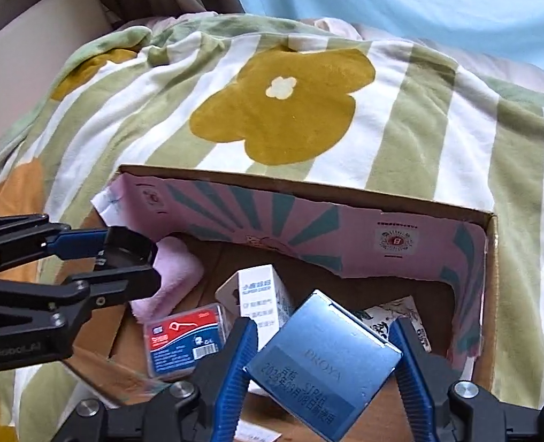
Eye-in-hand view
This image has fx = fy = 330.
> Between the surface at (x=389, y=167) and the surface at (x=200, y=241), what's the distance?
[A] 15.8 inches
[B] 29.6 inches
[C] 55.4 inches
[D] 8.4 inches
[D] 8.4 inches
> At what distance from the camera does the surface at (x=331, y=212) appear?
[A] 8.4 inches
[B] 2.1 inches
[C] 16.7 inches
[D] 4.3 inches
[A] 8.4 inches
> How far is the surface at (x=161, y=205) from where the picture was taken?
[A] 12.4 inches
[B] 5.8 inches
[A] 12.4 inches
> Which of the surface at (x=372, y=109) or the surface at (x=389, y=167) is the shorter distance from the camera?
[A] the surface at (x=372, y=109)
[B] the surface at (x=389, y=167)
[B] the surface at (x=389, y=167)
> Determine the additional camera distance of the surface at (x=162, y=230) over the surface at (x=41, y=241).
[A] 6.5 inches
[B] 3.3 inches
[A] 6.5 inches
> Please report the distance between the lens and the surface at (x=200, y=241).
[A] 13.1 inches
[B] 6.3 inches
[A] 13.1 inches
